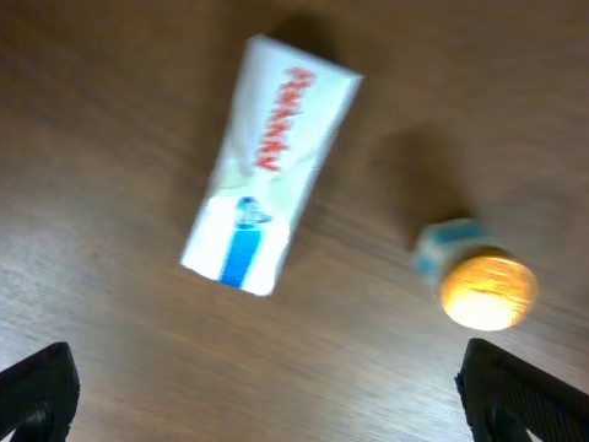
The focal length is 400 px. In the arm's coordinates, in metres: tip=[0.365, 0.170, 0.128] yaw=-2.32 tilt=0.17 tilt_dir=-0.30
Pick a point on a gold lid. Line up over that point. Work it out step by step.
Gold lid: at (487, 287)
Going straight down, the gripper lands at: (288, 222)
Offset right in the image ~ 0.093 m
Offset up in the image ~ -0.022 m
Image right, in the arm's axes = (cos(yaw), sin(yaw)) = (cos(-2.32), sin(-2.32)) = (-0.681, -0.732)
Image up, in the arm's axes = (-sin(yaw), cos(yaw)) = (0.732, -0.681)
Move = offset right * image right + offset up * image up = 0.093 * (-0.681, -0.732) + (-0.022) * (0.732, -0.681) = (-0.079, -0.053) m
Goal = tip + move = (0.365, 0.170) + (-0.079, -0.053) = (0.286, 0.117) m
Distance to move = sqrt((-0.079)**2 + (-0.053)**2) = 0.095 m
Lined up before moving (within 0.02 m)? 0.095 >= 0.02, so no
